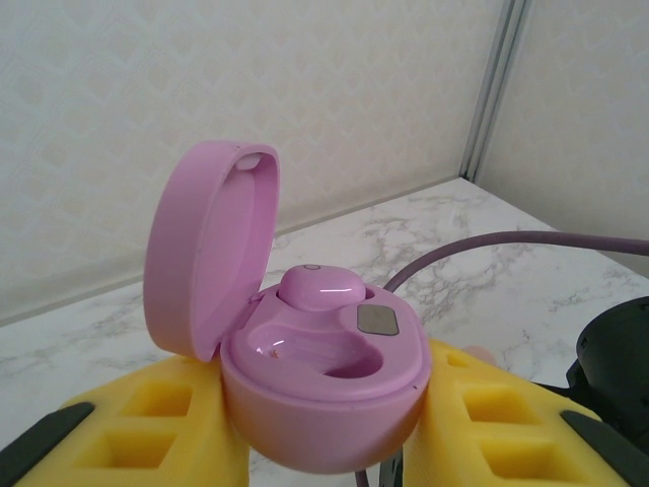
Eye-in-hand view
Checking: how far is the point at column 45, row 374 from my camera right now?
About 43.6 cm.
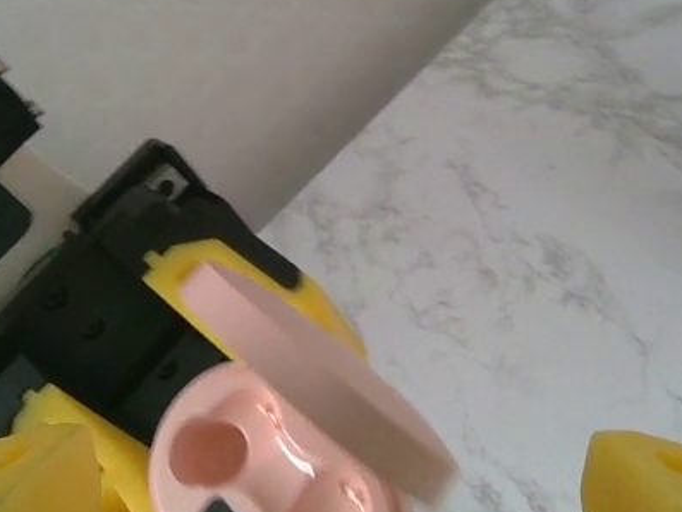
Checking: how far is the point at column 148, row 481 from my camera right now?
About 15.2 cm.
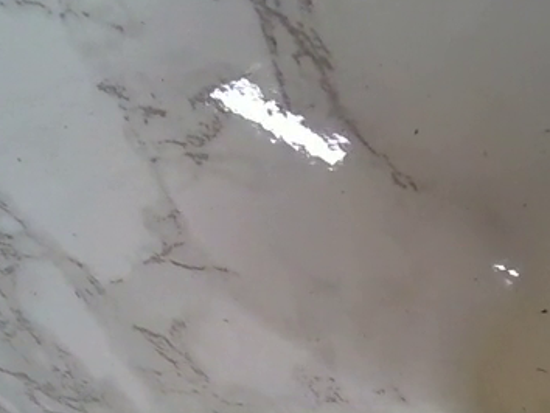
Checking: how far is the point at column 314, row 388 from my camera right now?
About 10.8 cm.
